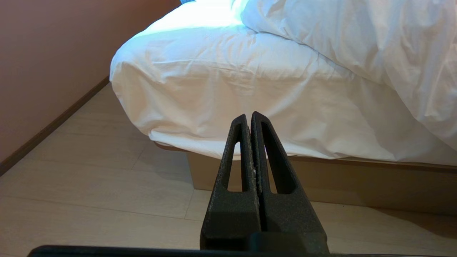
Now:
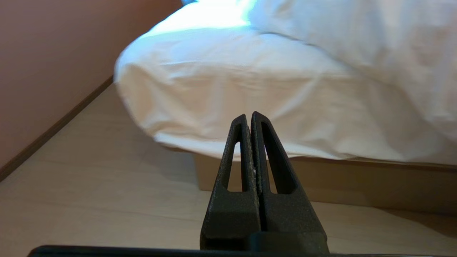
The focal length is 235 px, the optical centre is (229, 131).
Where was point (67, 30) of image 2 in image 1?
[65, 29]
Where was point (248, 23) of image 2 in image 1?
[241, 23]
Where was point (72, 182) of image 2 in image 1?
[68, 180]
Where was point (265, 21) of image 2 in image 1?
[258, 20]
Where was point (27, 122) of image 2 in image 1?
[24, 120]
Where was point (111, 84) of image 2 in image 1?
[109, 82]
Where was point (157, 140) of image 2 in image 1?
[152, 138]
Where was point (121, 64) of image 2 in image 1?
[115, 62]
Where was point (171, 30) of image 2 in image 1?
[165, 29]
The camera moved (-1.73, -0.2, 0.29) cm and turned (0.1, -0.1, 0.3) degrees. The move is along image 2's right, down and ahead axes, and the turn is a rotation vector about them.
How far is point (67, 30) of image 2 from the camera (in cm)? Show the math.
In image 1: (65, 29)
Lens distortion: small
Without the rotation = (65, 29) rotated by (-0.1, 0.1, -0.3) degrees = (65, 30)
Parallax in x = 65 - 67 = -2 px, too small to triangulate
Depth: about 130.0 cm
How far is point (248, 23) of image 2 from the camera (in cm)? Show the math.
In image 1: (241, 23)
Lens distortion: small
Without the rotation = (241, 23) rotated by (-0.1, 0.1, -0.3) degrees = (241, 23)
Parallax in x = 241 - 248 = -7 px, too small to triangulate
Depth: about 66.4 cm
